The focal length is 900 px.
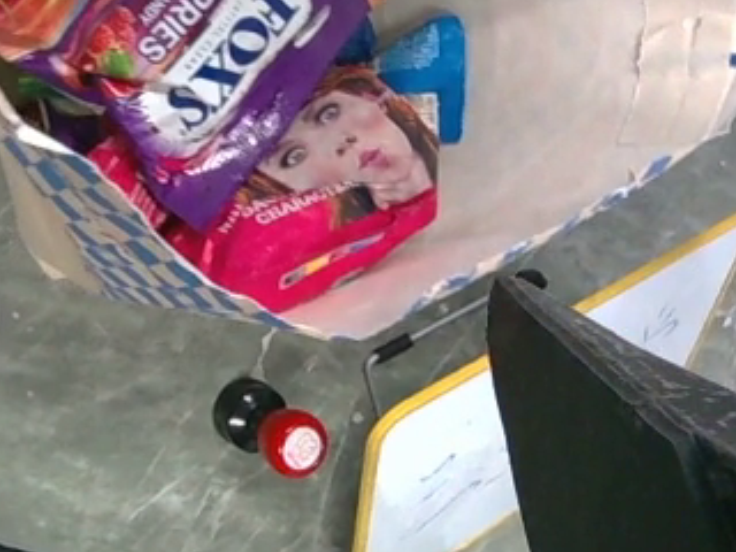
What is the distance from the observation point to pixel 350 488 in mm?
604

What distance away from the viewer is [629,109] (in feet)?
1.249

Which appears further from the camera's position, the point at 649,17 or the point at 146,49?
the point at 649,17

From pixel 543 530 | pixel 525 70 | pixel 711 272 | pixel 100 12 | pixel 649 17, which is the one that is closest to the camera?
pixel 543 530

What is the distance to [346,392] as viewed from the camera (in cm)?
59.3

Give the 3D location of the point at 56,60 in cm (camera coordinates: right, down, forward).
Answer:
(-12.2, -8.4, 33.6)

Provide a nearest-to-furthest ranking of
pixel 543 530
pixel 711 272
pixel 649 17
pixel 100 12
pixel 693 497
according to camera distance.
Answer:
1. pixel 693 497
2. pixel 543 530
3. pixel 100 12
4. pixel 649 17
5. pixel 711 272

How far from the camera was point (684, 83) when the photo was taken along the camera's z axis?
36.4 cm

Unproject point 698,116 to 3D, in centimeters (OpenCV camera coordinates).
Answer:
(12.6, -6.2, 35.4)

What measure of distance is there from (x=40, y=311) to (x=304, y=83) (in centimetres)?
20.5

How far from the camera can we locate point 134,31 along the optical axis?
336mm

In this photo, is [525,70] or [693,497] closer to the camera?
[693,497]

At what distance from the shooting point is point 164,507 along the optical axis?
1.752 ft

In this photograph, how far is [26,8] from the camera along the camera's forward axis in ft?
1.061

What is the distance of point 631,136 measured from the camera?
0.374m

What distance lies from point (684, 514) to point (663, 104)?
0.312m

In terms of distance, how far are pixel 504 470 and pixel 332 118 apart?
0.942 feet

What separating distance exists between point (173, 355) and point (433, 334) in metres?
0.186

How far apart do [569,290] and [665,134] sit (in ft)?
1.103

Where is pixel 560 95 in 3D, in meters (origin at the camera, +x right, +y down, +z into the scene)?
(0.085, -0.081, 0.408)

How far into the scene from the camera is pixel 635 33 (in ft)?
1.255

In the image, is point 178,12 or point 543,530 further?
point 178,12

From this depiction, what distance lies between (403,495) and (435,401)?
0.255 ft
